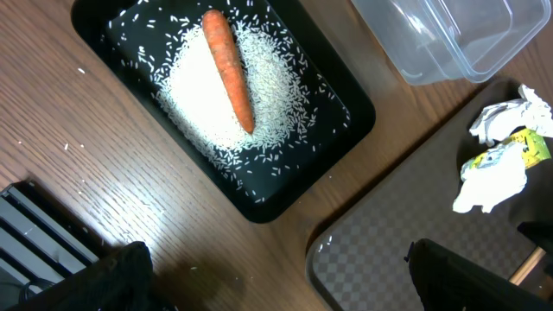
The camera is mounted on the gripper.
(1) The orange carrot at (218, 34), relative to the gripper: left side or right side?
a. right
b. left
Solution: b
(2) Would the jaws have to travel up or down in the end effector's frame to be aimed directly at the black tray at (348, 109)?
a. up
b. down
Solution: b
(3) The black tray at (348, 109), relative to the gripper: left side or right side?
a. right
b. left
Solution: a
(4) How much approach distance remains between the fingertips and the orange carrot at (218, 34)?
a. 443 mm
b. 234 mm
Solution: b
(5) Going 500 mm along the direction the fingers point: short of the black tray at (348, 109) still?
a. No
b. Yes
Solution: a
